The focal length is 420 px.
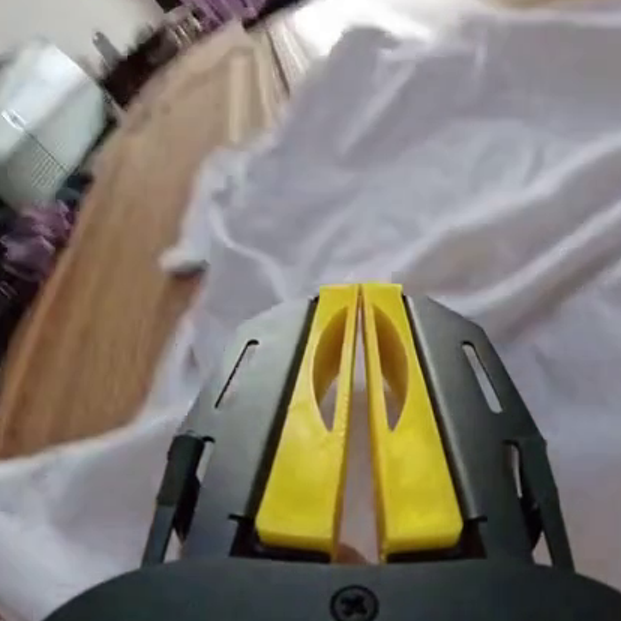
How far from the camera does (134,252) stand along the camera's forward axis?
2.031 feet

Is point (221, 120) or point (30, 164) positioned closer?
point (221, 120)

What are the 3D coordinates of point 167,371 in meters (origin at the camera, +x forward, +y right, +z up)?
(0.397, -0.138, -0.059)

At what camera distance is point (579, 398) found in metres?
0.18

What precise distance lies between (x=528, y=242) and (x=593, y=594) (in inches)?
9.68

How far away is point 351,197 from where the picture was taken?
384 millimetres

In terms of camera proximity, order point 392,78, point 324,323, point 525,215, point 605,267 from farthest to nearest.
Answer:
point 392,78 → point 525,215 → point 605,267 → point 324,323

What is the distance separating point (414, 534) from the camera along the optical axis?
63 mm

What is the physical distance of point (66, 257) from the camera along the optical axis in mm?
842

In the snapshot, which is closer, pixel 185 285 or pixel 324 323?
pixel 324 323

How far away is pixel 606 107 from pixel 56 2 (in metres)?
3.46

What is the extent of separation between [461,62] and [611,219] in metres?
0.31

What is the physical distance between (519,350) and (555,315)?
2.9 centimetres

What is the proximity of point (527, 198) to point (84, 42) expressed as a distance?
331.6 cm

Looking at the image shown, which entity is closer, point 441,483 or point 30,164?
point 441,483

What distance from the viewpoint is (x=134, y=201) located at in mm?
772

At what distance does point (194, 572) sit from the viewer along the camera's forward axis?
5.3 centimetres

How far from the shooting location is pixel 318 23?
33.91 inches

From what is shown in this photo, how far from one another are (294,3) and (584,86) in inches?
50.69

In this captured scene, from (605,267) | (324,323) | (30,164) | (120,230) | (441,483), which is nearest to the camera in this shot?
(441,483)

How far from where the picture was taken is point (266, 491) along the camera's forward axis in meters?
0.07

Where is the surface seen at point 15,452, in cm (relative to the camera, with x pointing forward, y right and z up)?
(49.0, -40.4, -19.5)

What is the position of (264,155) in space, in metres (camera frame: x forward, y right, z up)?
(0.519, -0.061, 0.197)
